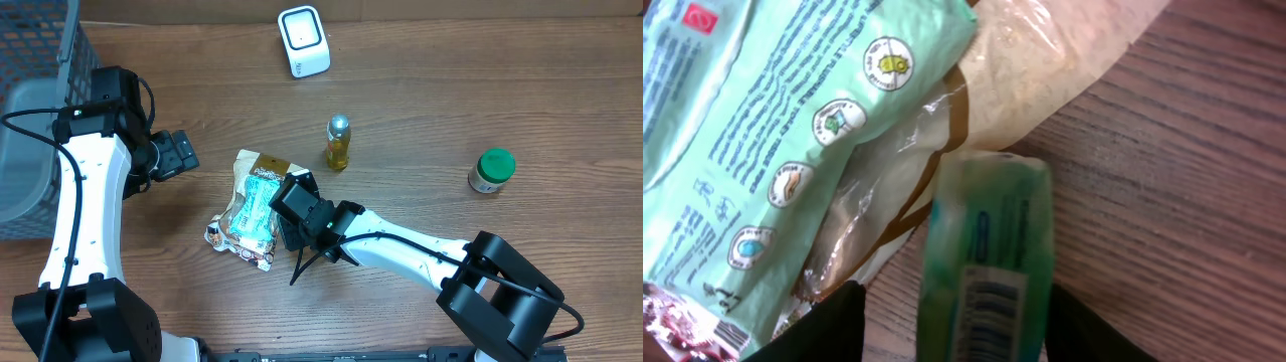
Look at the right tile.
The TCP reaches the green pack at (x=989, y=256) after a tool-frame translation of 1 centimeter right, 2 centimeters up and 1 centimeter back.
